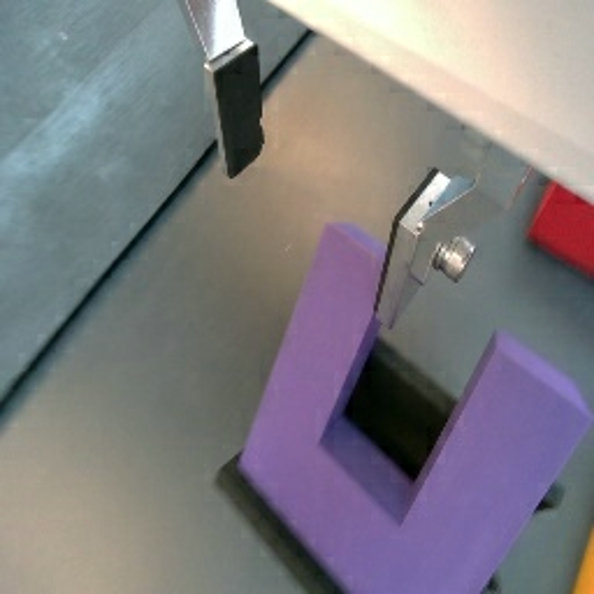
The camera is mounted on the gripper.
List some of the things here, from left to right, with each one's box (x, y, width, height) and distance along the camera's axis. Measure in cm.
purple U-shaped block: [239, 225, 353, 369]; 11.7 cm
red block: [529, 183, 65, 95]; 21.2 cm

